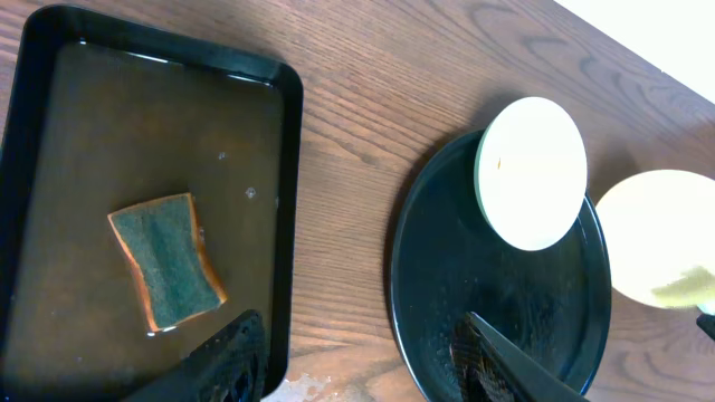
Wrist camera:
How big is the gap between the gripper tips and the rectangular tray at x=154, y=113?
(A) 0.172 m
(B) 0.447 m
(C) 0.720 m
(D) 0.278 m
D

